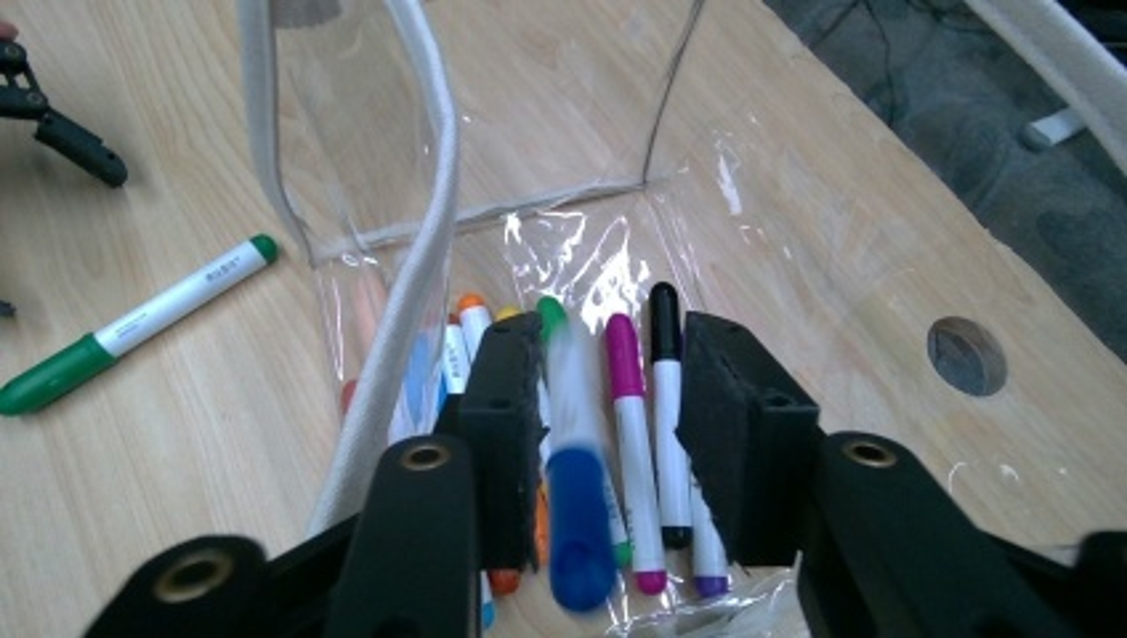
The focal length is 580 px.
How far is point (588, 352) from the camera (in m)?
0.307
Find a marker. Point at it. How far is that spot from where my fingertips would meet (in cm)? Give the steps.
Where the fingertips would meet: at (608, 353), depth ~ 11.2 cm
Marker: at (628, 392), depth ~ 28.5 cm
Forward = object depth - fingertip depth = 28.5 - 11.2 = 17.3 cm
Right of the fingertips ~ 2.4 cm
Down from the fingertips ~ 2.9 cm
Distance = sqrt(forward**2 + right**2 + down**2) = sqrt(17.3**2 + 2.4**2 + 2.9**2) = 17.7 cm
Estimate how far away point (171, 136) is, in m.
0.331
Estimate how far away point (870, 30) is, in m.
1.407
